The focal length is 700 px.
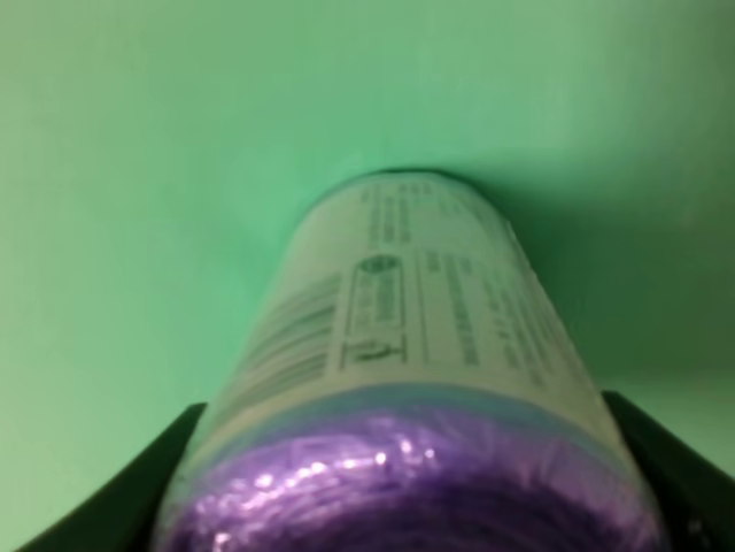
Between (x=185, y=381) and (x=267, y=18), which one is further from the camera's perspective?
(x=185, y=381)

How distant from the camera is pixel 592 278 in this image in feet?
0.625

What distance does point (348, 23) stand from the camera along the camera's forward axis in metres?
0.169

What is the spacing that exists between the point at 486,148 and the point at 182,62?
0.079 m

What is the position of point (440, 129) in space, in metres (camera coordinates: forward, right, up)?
(0.177, 0.019, 0.036)

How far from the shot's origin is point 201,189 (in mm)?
184

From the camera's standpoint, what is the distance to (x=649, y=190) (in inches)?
7.15

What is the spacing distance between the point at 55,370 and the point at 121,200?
0.057 meters

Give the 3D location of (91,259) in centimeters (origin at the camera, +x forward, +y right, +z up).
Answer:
(19.1, -7.5, 0.4)

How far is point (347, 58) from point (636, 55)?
0.230 ft

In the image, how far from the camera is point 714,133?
0.176 metres

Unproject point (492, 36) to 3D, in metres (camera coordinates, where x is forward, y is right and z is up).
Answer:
(0.169, 0.030, 0.057)

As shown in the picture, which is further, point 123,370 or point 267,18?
point 123,370

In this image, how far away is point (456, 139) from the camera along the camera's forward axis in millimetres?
178

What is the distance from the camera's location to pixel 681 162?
17.9cm

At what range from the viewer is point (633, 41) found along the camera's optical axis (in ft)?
0.555

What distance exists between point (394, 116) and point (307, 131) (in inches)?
0.88

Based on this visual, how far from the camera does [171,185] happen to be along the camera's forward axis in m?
0.184

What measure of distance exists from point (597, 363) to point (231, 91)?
0.408 feet

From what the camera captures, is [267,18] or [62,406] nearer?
[267,18]

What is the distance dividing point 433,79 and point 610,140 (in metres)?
0.047
